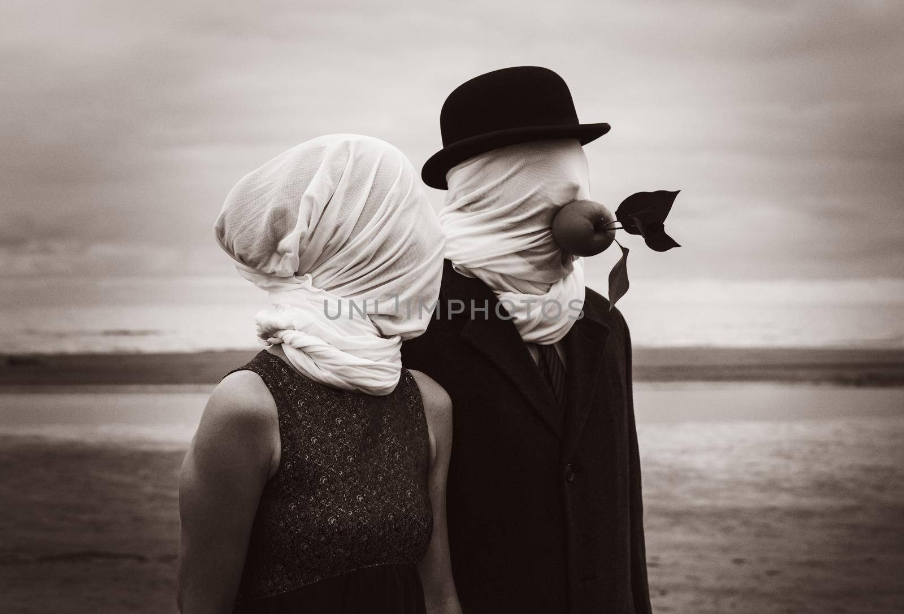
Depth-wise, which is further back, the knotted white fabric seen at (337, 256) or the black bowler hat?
the black bowler hat
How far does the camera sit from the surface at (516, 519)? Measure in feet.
~6.1 ft
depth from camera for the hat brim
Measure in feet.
~6.1 ft
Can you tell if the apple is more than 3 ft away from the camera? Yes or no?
yes
